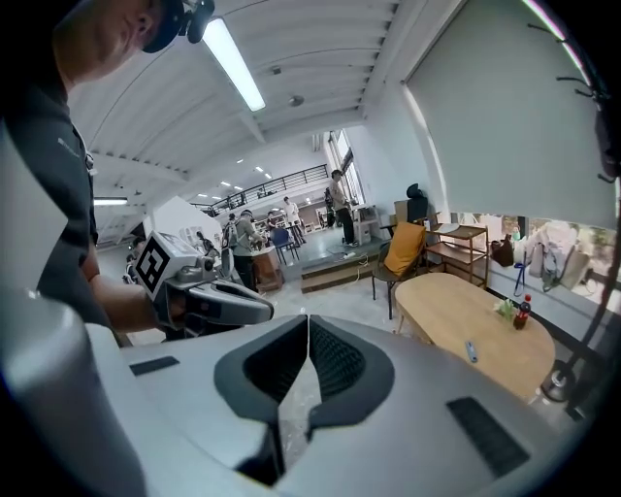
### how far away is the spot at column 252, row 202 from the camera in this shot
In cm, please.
Close to 372.4 centimeters.

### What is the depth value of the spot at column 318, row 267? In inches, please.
Around 102.2 inches.

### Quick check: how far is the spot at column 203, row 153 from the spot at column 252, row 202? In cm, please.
Around 176.1 centimeters.

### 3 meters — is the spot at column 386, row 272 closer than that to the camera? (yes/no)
yes

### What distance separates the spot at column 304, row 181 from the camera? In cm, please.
373.7 centimeters from the camera.

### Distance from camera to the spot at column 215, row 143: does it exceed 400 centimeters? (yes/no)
no

